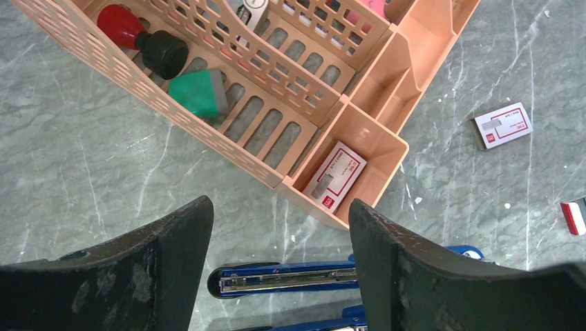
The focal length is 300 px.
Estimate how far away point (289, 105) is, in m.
0.309
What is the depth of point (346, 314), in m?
0.297
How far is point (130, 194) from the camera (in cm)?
28.6
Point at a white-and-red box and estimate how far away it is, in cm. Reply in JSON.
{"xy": [336, 175], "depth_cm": 30.1}
